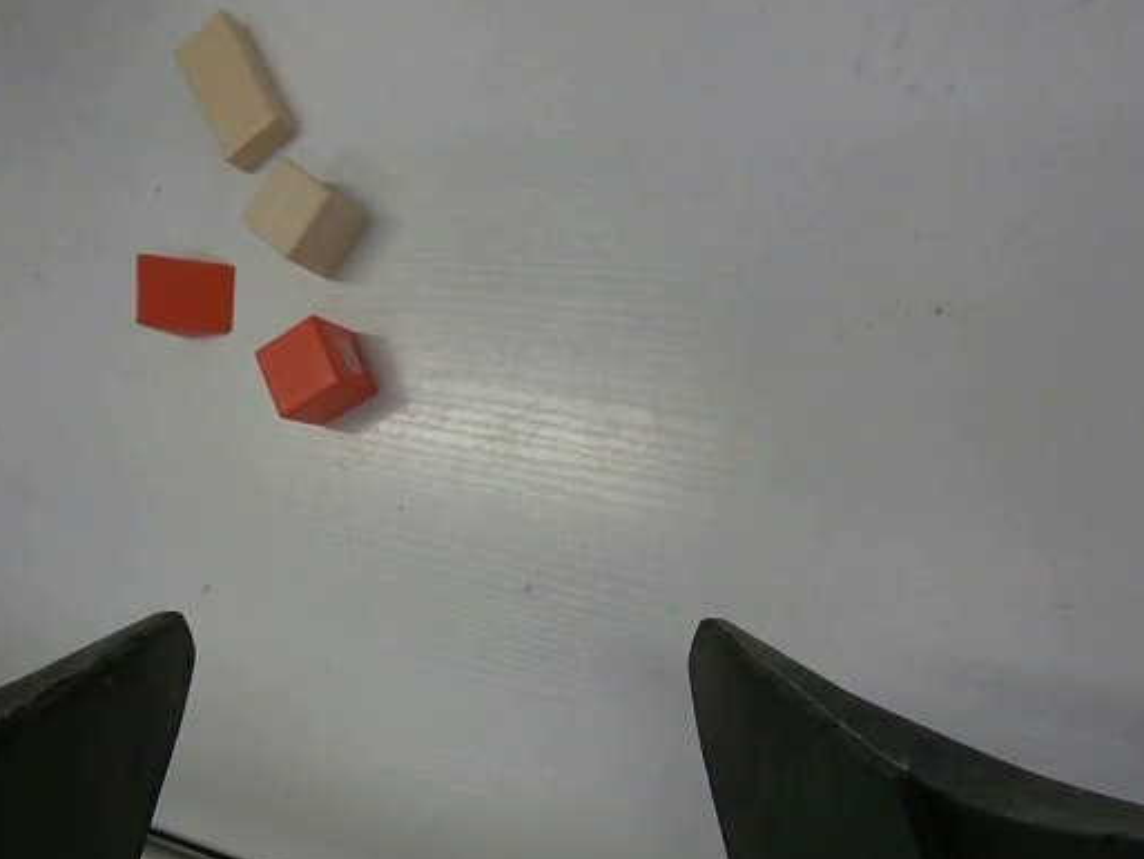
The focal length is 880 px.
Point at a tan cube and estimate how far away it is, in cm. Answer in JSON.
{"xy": [295, 213], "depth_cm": 32.6}
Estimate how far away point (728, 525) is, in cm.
29.4
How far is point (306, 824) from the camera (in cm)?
35.7
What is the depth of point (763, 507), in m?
0.290
